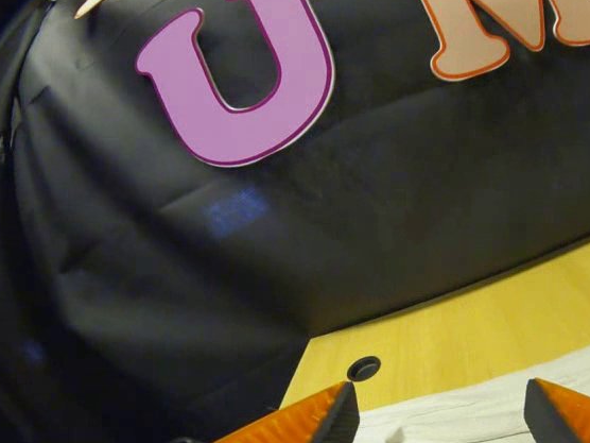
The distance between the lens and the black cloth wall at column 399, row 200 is 0.43 metres.
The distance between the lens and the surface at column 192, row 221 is 0.50 metres.
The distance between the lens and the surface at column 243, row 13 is 0.39 metres.
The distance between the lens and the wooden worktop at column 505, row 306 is 0.36 metres.
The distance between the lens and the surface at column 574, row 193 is 0.36 metres.
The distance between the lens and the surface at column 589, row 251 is 0.35 metres.
